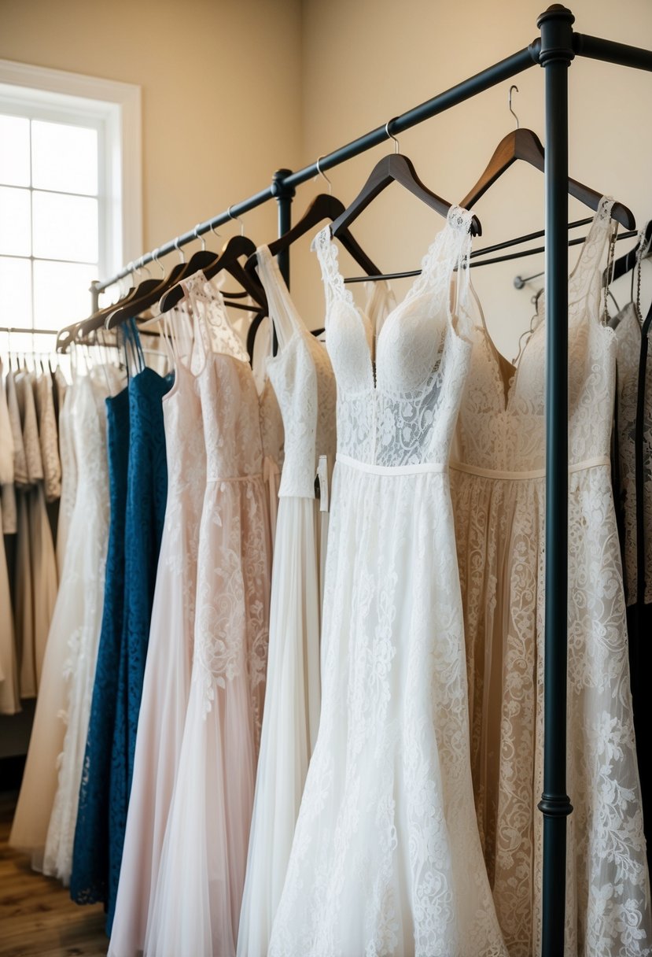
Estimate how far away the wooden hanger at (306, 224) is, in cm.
186.4
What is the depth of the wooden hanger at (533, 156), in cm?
144.3
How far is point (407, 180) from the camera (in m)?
1.56
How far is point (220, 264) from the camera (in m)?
1.94
